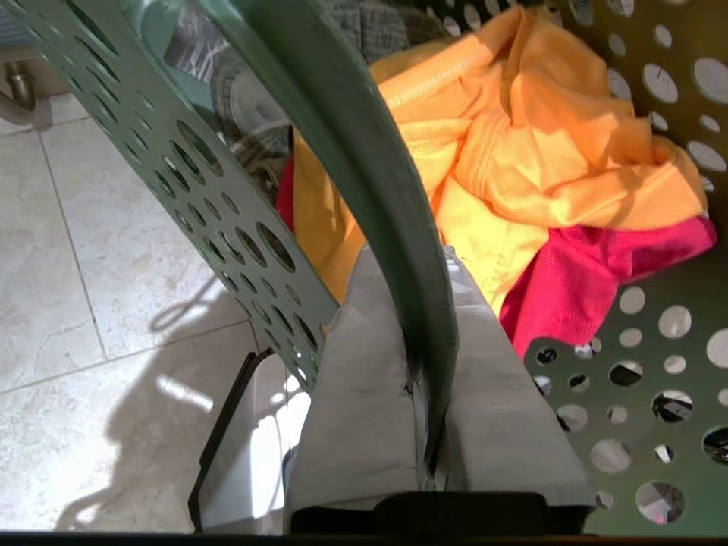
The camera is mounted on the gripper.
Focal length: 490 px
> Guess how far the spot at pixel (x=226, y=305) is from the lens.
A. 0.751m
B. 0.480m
A.
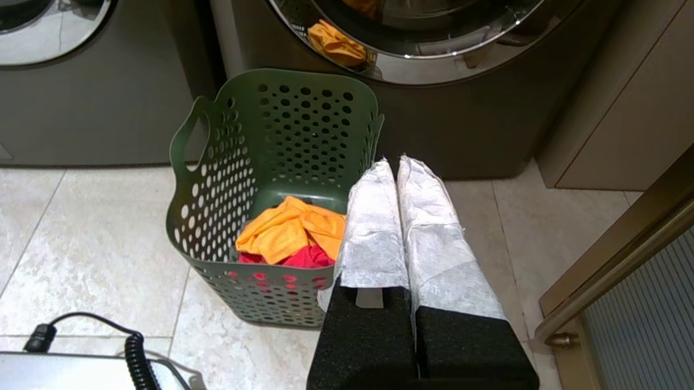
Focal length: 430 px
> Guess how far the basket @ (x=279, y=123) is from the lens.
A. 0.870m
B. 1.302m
A.
